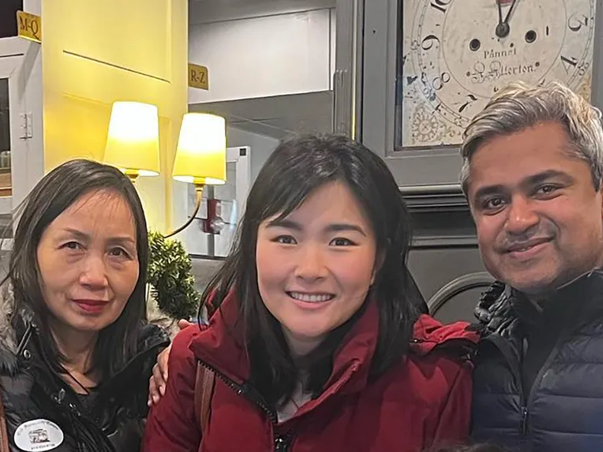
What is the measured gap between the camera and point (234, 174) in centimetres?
399

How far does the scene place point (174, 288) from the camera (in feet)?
7.70

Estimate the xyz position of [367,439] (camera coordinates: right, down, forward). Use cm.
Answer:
(10, 32, 115)

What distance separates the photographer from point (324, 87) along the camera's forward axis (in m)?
3.29

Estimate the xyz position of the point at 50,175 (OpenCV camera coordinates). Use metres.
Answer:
(-0.44, -0.09, 1.38)

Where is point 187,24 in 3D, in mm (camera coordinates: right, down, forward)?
(-460, -816, 3160)

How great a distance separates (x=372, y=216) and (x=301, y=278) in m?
0.15

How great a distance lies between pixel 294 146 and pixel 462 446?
0.51 meters

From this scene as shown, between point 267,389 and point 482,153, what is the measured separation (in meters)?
0.49

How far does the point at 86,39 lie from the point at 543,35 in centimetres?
172

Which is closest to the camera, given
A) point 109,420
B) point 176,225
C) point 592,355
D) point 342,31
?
point 592,355

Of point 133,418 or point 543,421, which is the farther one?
point 133,418

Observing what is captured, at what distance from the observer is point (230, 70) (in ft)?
11.5

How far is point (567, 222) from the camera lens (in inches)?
41.3

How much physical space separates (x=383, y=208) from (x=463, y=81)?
0.51 meters

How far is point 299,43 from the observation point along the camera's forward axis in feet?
11.0

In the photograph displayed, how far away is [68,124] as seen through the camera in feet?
8.51

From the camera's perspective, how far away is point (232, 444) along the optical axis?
1.18 m

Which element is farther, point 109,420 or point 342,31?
point 342,31

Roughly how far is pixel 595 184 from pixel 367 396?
45 centimetres

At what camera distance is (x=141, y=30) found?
2.92 meters

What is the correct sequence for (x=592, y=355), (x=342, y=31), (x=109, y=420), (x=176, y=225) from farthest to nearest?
(x=176, y=225) → (x=342, y=31) → (x=109, y=420) → (x=592, y=355)

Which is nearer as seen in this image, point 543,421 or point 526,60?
point 543,421
